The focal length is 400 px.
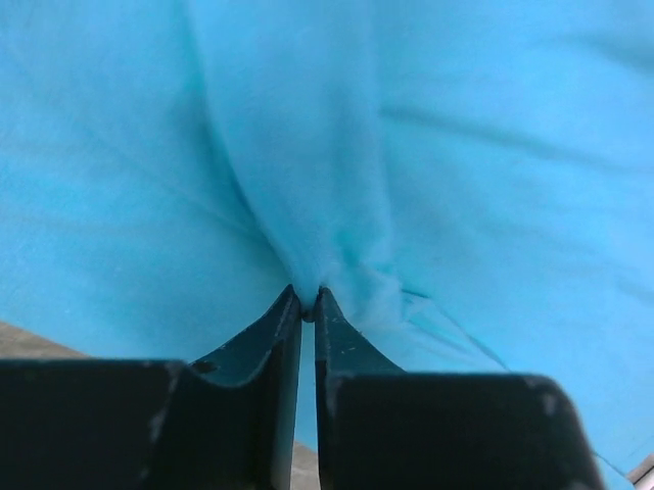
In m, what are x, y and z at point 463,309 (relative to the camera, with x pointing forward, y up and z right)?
(0.215, -0.034, 0.074)

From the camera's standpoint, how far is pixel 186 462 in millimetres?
44

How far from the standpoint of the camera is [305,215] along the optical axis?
162 mm

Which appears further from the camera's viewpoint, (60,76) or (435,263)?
(435,263)

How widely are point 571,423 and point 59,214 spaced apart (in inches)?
6.01

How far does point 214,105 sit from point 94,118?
0.04 m

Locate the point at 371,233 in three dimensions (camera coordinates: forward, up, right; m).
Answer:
(0.173, 0.006, 0.020)

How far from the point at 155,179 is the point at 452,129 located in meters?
0.12

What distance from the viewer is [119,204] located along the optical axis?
0.14m

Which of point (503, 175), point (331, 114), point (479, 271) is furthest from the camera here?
point (479, 271)

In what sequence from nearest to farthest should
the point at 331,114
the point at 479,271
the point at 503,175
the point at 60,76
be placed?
the point at 60,76 → the point at 331,114 → the point at 503,175 → the point at 479,271

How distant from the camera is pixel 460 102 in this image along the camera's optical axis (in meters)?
0.16

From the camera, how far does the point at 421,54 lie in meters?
0.15

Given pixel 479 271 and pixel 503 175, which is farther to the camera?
pixel 479 271

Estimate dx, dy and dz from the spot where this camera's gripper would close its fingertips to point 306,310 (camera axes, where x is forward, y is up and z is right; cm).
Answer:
(2.1, -0.9, -0.2)

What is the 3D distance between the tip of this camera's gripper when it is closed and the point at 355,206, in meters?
0.04

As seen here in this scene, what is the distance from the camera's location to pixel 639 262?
0.25 m

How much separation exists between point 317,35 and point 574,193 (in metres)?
0.15

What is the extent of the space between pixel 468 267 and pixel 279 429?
141mm

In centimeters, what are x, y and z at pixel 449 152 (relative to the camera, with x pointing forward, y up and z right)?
(16.9, 4.0, 5.2)

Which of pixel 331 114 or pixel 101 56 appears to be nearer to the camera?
pixel 101 56

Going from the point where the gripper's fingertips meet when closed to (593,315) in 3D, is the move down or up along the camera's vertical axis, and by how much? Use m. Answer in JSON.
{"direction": "down", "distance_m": 0.027}

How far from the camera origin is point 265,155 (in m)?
0.15

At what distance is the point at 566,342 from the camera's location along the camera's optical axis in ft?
0.86

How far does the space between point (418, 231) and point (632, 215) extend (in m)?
0.14

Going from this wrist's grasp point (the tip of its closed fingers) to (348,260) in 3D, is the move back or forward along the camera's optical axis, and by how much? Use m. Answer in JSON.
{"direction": "forward", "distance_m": 0.027}

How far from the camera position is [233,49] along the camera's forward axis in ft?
0.41
